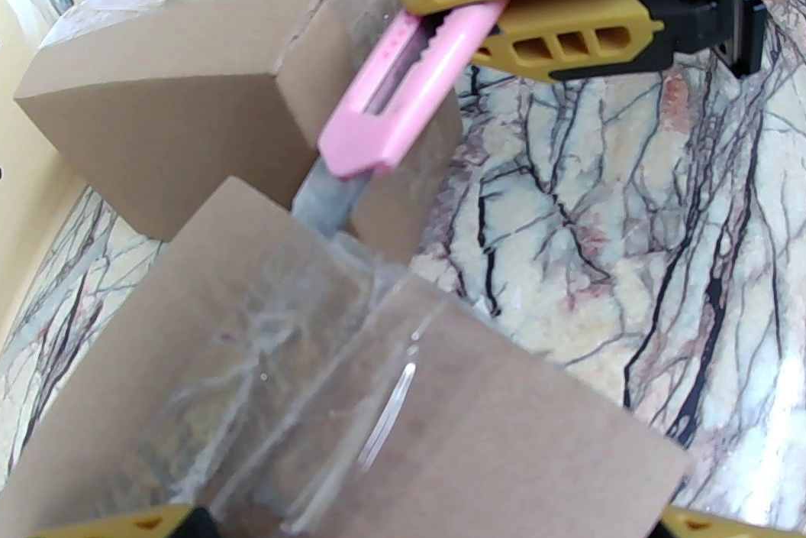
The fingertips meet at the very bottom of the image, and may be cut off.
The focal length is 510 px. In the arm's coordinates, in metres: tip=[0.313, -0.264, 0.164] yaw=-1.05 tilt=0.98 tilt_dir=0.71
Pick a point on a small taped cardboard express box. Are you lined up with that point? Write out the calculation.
Small taped cardboard express box: pixel (425, 503)
Going straight down, the gripper lands at: (396, 523)
Offset right in the picture: about 0.008 m
Offset up in the picture: about 0.004 m
Picture right, in the arm's axes = (cos(yaw), sin(yaw)) = (cos(-1.05), sin(-1.05)) = (0.498, -0.867)
Picture up, in the arm's axes = (-sin(yaw), cos(yaw)) = (0.867, 0.498)
Move = offset right * picture right + offset up * picture up = 0.008 * (0.498, -0.867) + 0.004 * (0.867, 0.498) = (0.007, -0.005) m
New position = tip + move = (0.313, -0.264) + (0.007, -0.005) = (0.320, -0.269) m
Length of the move = sqrt(0.007^2 + (-0.005)^2) = 0.009 m
Lined up (within 0.02 m)? 0.009 < 0.02, so yes
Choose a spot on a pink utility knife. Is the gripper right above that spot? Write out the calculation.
Pink utility knife: pixel (418, 59)
Going straight down, the gripper lands at: (396, 523)
Offset right in the picture: about 0.011 m
Offset up in the picture: about 0.108 m
Picture right, in the arm's axes = (cos(yaw), sin(yaw)) = (cos(-1.05), sin(-1.05)) = (0.498, -0.867)
Picture up, in the arm's axes = (-sin(yaw), cos(yaw)) = (0.867, 0.498)
Move = offset right * picture right + offset up * picture up = 0.011 * (0.498, -0.867) + 0.108 * (0.867, 0.498) = (0.099, 0.044) m
New position = tip + move = (0.313, -0.264) + (0.099, 0.044) = (0.412, -0.220) m
Length of the move = sqrt(0.099^2 + 0.044^2) = 0.108 m
Lined up (within 0.02 m)? 0.108 >= 0.02, so no
